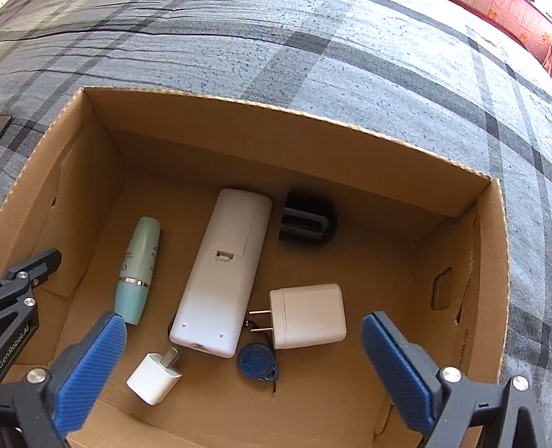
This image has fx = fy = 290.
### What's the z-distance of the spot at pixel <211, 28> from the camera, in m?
0.379 m from the camera.

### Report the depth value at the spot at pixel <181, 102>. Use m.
0.160 m, roughly.

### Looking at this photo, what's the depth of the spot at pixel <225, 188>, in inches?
Roughly 9.6 in.

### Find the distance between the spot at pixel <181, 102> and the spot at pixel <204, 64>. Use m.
About 0.222 m apart.

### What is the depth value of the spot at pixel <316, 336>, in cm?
I'd say 18.1 cm.

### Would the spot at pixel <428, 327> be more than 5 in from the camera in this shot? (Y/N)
Y

